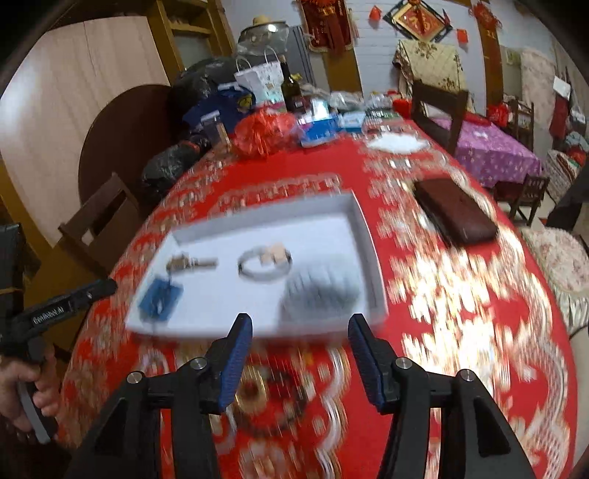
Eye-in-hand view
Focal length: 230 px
> Depth estimate for the point at 226,221, please.
36.8 cm
> What's the depth of the point at 223,179 in this frame?
58.2 cm
> Does the point at 424,144 appear closer to the camera than the point at 247,304 in this picture? True or false?
false
> The point at 223,179 to the point at 288,368, how far?
54.0 cm
> Camera-to-point at 288,368 range?
20.5 cm
> Kindly provide the distance between the point at 213,230 and the point at 226,221.
3.2 cm
> Check whether the point at 347,112 lies at a greater depth than the point at 213,230. True or false?
true
